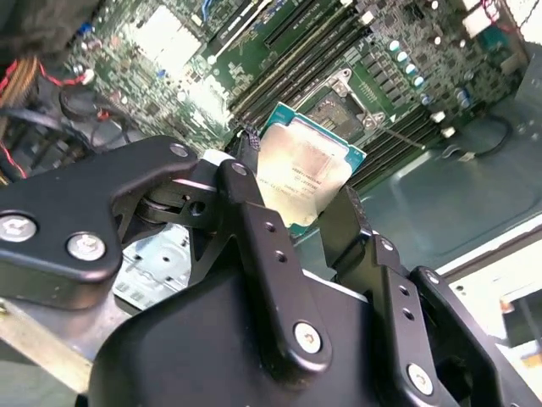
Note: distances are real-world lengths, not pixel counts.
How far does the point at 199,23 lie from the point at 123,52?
0.255 feet

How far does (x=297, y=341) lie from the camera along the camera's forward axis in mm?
62

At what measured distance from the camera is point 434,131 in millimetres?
332

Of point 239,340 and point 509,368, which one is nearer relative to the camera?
point 239,340

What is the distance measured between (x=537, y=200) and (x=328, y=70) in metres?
0.194

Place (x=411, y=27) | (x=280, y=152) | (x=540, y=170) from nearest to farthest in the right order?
(x=280, y=152) → (x=540, y=170) → (x=411, y=27)

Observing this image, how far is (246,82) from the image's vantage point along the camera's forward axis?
31.8cm

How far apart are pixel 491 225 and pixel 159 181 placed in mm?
240

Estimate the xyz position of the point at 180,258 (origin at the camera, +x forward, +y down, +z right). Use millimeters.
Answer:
(333, 57, -88)

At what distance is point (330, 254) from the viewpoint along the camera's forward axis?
14.2 centimetres

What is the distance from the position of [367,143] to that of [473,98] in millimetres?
106

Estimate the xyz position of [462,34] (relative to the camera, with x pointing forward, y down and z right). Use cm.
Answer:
(28.0, -14.1, 16.3)

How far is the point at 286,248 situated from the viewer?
8.6 cm

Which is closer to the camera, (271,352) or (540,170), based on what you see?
(271,352)

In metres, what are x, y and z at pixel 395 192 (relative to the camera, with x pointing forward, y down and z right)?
(0.347, -0.009, 0.130)

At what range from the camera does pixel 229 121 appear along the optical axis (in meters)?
0.330

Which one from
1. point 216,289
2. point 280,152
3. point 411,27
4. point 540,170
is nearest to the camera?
point 216,289

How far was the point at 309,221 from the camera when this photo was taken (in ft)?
0.543

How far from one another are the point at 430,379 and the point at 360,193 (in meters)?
0.319

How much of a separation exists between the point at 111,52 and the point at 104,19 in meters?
0.026

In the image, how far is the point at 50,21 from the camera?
0.226 metres

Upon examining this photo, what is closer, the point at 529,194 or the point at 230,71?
the point at 529,194

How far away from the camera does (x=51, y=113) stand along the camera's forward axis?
32.2 centimetres
